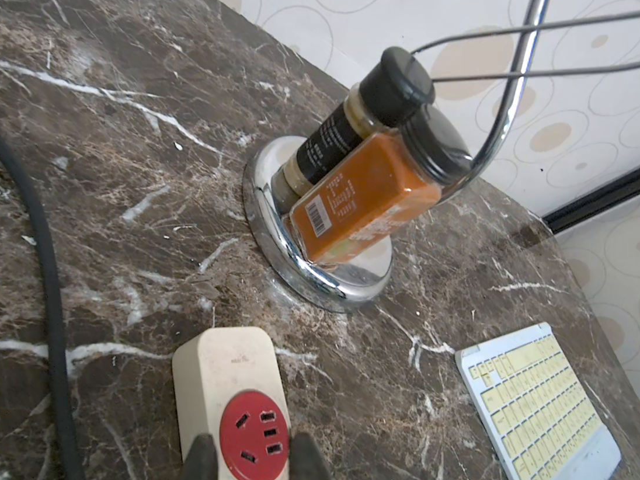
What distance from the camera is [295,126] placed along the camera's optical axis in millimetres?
386

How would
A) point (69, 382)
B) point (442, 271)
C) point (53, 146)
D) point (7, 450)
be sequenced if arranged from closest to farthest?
1. point (7, 450)
2. point (69, 382)
3. point (53, 146)
4. point (442, 271)

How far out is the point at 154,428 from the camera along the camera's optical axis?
17.4 centimetres

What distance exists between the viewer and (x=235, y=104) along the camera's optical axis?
33.6 centimetres

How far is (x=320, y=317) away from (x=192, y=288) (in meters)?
0.101

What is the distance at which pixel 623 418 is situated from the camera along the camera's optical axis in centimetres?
59.2

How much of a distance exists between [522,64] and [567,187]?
2.250ft

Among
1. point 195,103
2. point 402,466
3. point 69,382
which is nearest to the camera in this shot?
point 69,382

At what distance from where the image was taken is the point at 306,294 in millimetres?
281

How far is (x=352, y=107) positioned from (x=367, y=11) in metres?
0.304

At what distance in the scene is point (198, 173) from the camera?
268 mm

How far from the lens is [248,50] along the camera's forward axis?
0.395m

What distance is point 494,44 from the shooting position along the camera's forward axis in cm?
56.4

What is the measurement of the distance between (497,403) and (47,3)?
1.542 ft

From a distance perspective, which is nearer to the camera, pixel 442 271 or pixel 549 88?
pixel 442 271

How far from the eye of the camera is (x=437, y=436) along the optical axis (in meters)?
0.314

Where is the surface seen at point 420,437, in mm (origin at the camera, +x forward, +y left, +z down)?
(301, -68, 132)

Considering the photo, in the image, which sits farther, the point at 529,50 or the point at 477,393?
the point at 477,393

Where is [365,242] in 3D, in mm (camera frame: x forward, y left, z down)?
(260, -27, 1)

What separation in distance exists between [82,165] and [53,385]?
11.7cm

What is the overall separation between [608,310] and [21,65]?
0.928 metres

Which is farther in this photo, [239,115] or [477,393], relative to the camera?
[477,393]

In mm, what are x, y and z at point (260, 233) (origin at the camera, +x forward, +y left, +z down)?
(274, 43, -5)
